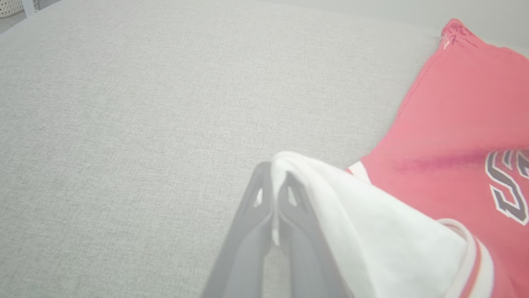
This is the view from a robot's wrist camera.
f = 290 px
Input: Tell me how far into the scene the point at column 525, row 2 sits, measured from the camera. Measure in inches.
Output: 20.1
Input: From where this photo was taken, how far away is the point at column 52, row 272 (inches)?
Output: 5.5
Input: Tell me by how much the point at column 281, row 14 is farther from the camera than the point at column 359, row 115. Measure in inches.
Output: 5.0
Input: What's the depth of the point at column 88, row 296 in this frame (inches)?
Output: 5.3
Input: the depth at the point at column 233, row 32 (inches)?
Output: 11.8
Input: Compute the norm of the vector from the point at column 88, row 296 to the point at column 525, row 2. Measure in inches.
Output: 30.3
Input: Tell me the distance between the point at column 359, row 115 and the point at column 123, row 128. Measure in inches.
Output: 6.9
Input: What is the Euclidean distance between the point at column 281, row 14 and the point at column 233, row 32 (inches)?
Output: 3.4
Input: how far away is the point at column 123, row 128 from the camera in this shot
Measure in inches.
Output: 7.9
